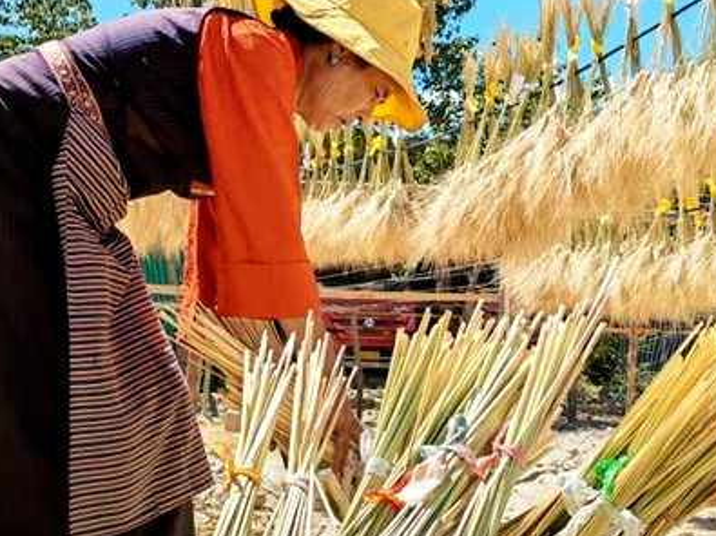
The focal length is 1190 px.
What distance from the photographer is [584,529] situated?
1.35 m

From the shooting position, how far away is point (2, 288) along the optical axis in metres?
1.61

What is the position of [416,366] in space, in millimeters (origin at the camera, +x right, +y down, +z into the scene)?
(74, 126, 1544)

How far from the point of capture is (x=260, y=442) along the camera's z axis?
1.40 metres

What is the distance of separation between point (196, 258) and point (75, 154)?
0.84 feet

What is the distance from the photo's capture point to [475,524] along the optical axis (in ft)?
4.18

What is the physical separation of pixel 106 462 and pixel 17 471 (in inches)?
4.8

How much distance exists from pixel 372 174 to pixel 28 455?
6.92 m

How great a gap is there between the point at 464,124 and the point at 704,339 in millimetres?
6086

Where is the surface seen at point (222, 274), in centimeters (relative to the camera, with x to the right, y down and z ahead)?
(-18, 1, 157)

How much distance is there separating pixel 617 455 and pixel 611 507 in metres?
0.13

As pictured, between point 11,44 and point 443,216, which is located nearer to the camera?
point 443,216

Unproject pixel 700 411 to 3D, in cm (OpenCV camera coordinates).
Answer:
(40, 17, 142)

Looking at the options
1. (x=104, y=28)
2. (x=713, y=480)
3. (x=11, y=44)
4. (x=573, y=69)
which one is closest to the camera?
(x=713, y=480)

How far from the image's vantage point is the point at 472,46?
1451cm

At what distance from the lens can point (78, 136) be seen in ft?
5.44

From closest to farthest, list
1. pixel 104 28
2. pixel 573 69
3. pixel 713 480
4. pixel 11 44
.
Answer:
pixel 713 480 < pixel 104 28 < pixel 573 69 < pixel 11 44

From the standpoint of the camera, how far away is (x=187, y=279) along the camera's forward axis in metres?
1.84

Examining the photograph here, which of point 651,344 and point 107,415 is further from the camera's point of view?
point 651,344

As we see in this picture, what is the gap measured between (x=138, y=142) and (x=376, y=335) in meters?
10.4

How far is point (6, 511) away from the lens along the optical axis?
5.24 feet

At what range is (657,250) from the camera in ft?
32.1
